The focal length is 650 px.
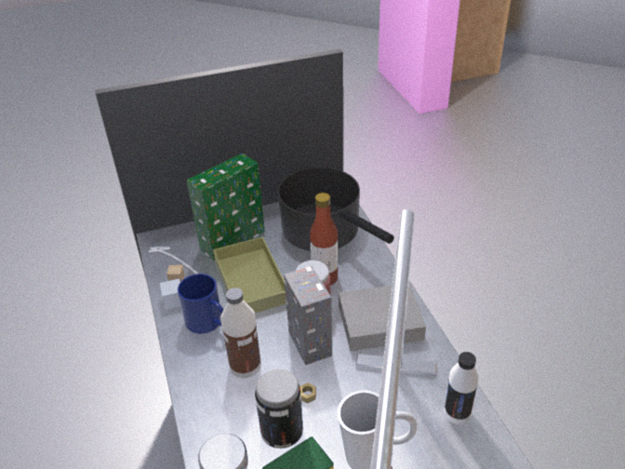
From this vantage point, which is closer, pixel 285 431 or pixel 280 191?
pixel 285 431

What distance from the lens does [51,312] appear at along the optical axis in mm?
2506

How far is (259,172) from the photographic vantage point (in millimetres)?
1740

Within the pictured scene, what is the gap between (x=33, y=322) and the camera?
2468mm

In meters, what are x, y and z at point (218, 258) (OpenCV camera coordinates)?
(-0.226, 0.057, 1.561)

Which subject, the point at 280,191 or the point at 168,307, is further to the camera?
the point at 280,191

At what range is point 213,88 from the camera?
1.552m

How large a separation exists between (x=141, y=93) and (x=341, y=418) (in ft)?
3.127

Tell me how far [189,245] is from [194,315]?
304 mm

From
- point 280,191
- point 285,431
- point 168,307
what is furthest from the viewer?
point 280,191

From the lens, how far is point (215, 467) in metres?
1.110

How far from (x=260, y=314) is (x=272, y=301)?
0.132 ft

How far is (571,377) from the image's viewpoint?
2181 millimetres

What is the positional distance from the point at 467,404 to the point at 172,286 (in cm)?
68.0

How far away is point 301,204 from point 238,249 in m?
0.238

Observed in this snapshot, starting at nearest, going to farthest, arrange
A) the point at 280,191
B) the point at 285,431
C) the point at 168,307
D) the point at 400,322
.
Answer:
the point at 400,322 < the point at 285,431 < the point at 168,307 < the point at 280,191

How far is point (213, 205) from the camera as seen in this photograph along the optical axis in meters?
1.481

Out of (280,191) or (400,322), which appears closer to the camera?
(400,322)

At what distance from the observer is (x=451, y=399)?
1.165 metres

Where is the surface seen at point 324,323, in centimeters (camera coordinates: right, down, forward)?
(2.2, 17.2, 125.9)

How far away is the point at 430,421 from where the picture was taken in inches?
47.41

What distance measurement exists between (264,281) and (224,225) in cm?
16.5

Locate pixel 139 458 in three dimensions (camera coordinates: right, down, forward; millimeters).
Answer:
(-532, 686, 2011)
